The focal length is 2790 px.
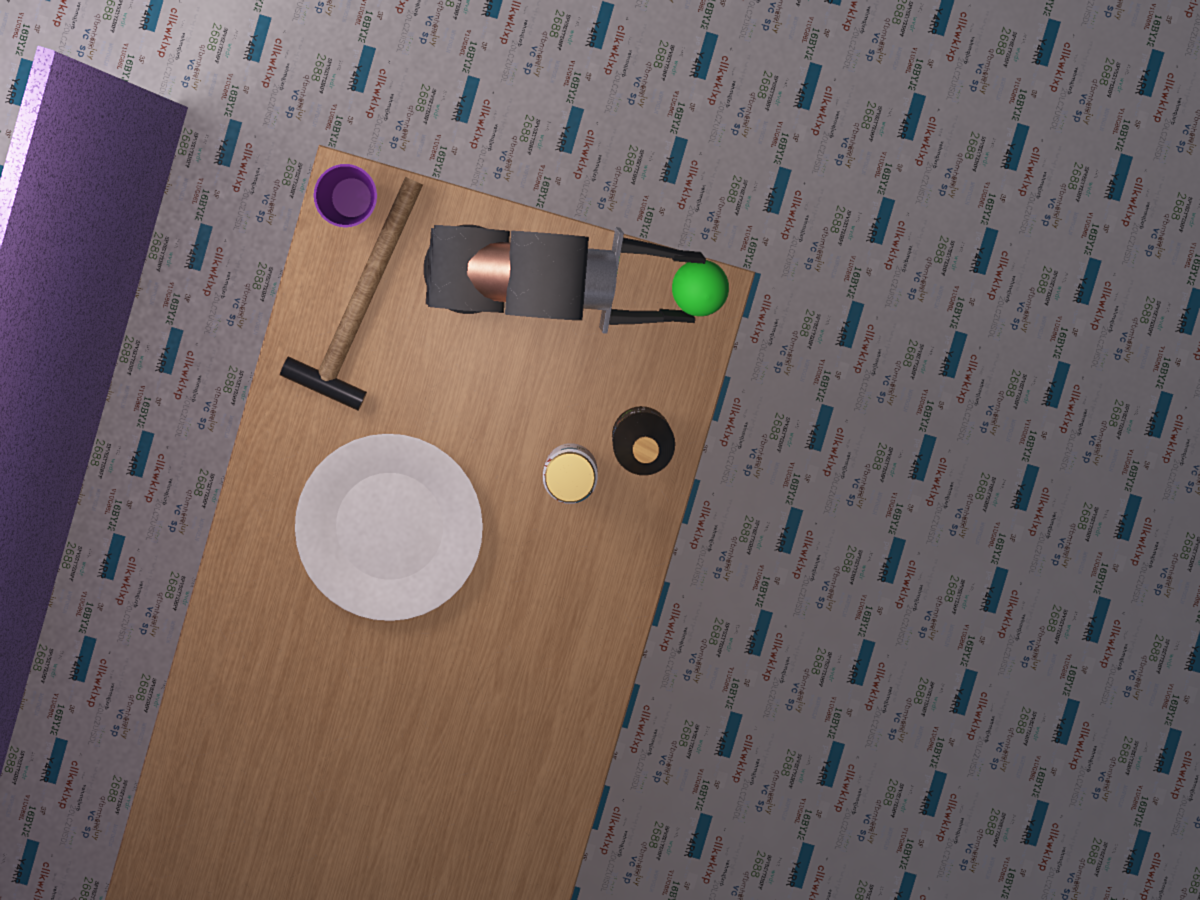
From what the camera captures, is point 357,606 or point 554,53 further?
point 554,53

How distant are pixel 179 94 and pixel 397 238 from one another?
2.509 ft

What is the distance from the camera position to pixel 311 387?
11.633 feet

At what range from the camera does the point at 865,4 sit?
414.9 centimetres

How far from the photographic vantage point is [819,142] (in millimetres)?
4161

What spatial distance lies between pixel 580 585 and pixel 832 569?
2.367 feet

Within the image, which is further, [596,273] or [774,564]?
[774,564]

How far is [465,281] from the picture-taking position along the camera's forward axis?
3.136 meters

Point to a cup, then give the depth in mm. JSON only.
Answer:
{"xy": [345, 195], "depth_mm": 3549}

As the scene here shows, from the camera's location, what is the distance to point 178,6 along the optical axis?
414.6cm

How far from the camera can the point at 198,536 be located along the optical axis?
419.5cm

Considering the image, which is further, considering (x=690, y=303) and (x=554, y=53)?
(x=554, y=53)

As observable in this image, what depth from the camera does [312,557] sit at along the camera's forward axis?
3.564 meters

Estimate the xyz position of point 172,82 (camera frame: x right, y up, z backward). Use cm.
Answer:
(-63.6, 54.7, -415.3)

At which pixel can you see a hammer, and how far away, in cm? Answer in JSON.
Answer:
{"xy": [356, 309], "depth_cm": 353.6}

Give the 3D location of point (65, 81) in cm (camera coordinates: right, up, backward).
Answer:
(-61.8, 42.6, -322.8)

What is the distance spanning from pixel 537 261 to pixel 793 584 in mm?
1262

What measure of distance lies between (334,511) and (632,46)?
973 millimetres

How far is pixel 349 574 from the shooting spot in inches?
140.73
